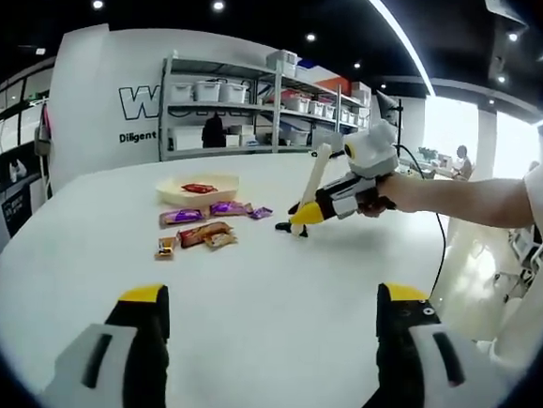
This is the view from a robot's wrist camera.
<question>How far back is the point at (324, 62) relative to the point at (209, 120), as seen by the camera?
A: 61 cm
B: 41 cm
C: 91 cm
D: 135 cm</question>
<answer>C</answer>
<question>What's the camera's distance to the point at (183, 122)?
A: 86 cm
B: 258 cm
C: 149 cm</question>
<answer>B</answer>
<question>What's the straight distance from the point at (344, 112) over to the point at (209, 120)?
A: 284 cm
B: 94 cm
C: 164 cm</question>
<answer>A</answer>
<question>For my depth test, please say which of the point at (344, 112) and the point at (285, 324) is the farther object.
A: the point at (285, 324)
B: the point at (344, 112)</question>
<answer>B</answer>
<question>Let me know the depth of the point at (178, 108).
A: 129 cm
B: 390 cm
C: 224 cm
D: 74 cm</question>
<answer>C</answer>
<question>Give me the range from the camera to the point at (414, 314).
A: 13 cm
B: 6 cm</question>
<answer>B</answer>
